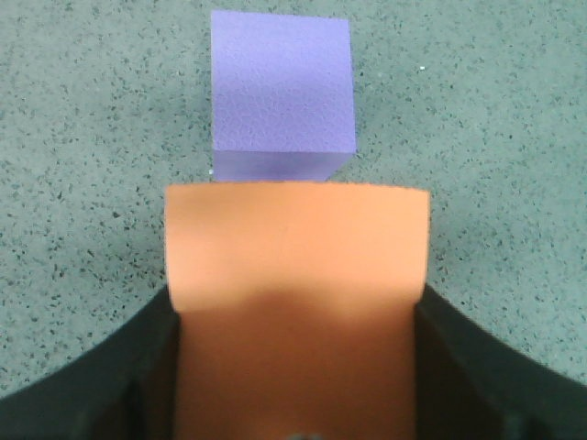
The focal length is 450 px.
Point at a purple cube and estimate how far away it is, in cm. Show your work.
Pixel: (284, 109)
Endpoints: (213, 96), (352, 94)
Span in pixels = sqrt((352 - 213)^2 + (96 - 94)^2) = 139 px
True span ≈ 5.9 cm
Distance = focal length * true span / span in pixels = 450 * 5.9 / 139 = 19.1 cm
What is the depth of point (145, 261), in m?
0.226
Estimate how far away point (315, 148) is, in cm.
18.8
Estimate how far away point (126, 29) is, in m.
0.245
